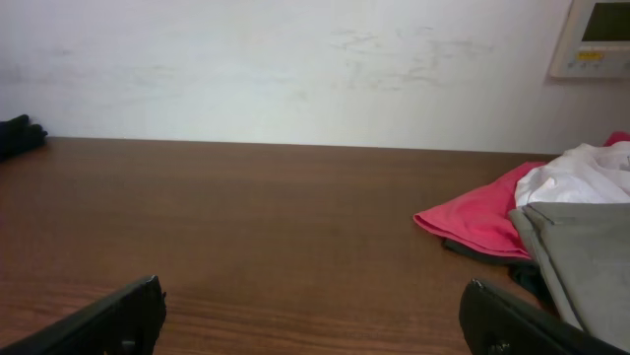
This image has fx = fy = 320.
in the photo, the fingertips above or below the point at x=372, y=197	below
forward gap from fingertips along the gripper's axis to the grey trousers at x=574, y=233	0.208 m
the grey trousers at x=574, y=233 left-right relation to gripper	right
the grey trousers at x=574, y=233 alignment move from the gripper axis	0.274 m to the right; 0.121 m down
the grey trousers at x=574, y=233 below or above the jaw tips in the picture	above
